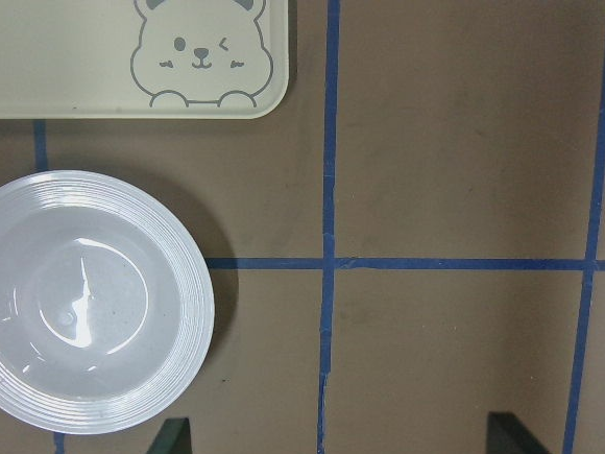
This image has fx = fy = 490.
- How close are the fingertips to the plate at <78, 302>, distance-wise in cm?
= 33.2
